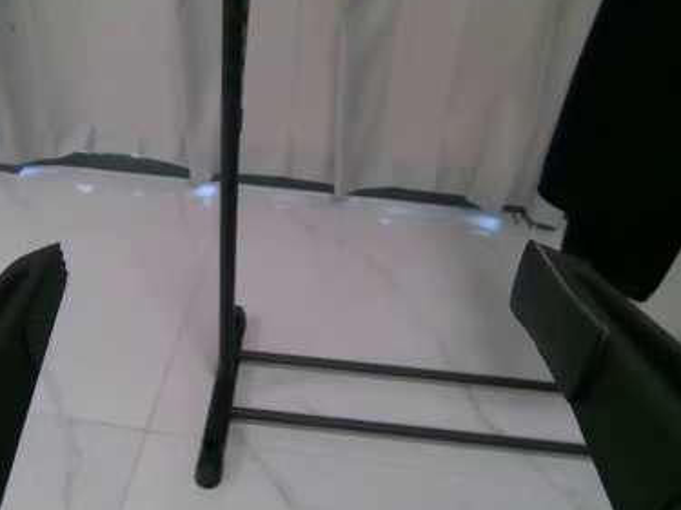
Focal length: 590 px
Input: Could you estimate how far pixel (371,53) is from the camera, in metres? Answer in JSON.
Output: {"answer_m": 1.549}
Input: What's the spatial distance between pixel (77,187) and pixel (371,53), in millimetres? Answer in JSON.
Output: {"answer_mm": 858}
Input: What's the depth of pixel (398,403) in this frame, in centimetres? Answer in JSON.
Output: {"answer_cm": 108.2}
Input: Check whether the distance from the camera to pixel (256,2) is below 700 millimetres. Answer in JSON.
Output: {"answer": false}
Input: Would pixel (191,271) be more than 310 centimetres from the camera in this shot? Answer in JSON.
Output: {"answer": false}
